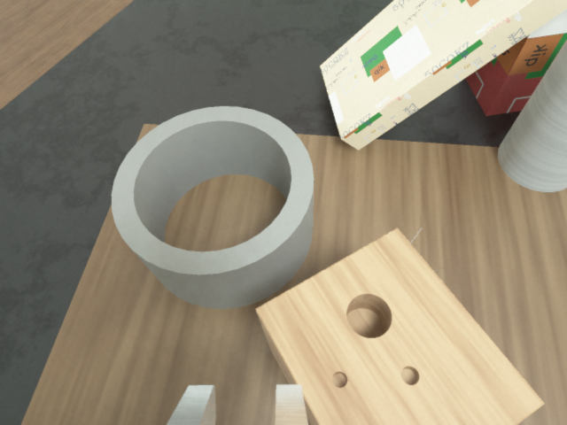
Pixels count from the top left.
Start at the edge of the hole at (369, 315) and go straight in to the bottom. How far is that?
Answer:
About 17mm.
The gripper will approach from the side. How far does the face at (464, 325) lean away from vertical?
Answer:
About 90 deg.
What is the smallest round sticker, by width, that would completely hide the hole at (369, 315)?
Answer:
About 15mm.
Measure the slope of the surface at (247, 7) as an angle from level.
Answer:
About 0 deg.
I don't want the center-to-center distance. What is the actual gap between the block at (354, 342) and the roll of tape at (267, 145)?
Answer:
About 24mm.
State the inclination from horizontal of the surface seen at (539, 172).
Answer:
About 90 deg.
